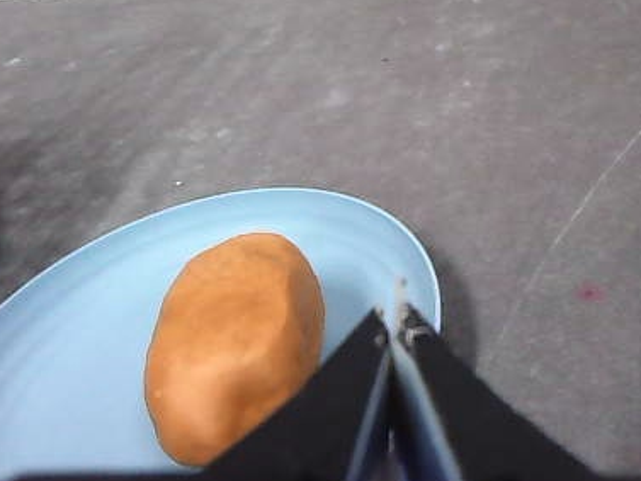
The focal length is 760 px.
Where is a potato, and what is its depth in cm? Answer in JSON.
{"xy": [237, 342], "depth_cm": 23.9}
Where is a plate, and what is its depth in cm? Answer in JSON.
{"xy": [39, 367], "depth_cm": 32.3}
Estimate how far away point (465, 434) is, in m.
0.087
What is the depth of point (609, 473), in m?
0.236
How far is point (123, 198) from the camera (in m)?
0.443
